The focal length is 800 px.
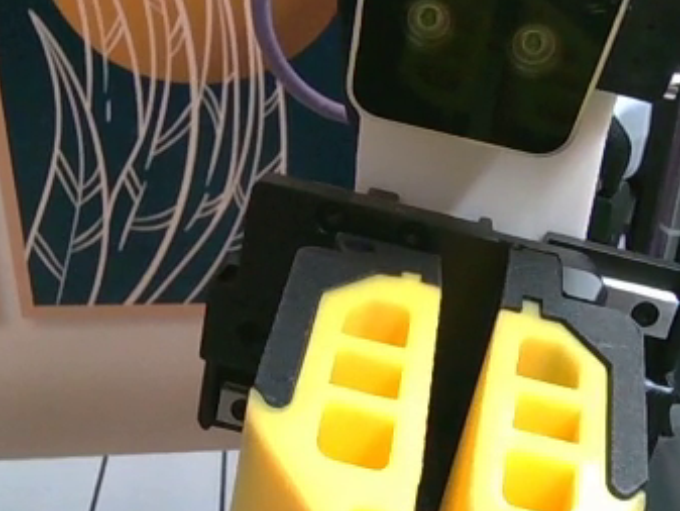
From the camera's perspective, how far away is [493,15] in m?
0.14

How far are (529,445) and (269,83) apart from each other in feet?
1.88

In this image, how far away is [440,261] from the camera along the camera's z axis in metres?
0.15

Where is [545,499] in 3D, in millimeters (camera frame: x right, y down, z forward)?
(30, 36, 112)

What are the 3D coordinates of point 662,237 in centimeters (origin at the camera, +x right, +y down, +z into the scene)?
(29.7, -1.7, 71.2)

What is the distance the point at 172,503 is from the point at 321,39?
0.39m

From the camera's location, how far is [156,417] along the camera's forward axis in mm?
758

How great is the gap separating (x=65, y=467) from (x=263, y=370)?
2.057 ft

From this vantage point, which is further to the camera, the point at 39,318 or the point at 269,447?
the point at 39,318

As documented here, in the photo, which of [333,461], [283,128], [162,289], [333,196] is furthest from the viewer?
[162,289]

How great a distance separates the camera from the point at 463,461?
116 millimetres

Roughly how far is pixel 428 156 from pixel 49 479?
0.60 metres

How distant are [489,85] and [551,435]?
2.48 inches

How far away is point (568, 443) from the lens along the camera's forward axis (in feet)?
0.37

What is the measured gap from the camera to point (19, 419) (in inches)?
29.43

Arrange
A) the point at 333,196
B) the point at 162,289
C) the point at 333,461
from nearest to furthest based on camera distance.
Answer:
the point at 333,461, the point at 333,196, the point at 162,289

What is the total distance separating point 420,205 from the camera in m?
0.17

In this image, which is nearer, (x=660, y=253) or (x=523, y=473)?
(x=523, y=473)

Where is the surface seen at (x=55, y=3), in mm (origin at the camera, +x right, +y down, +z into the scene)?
(-209, -186, 620)

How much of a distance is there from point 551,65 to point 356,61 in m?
0.04

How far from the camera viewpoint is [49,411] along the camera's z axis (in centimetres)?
74.7

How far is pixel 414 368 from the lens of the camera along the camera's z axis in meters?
0.12

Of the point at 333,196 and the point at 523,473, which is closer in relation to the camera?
the point at 523,473
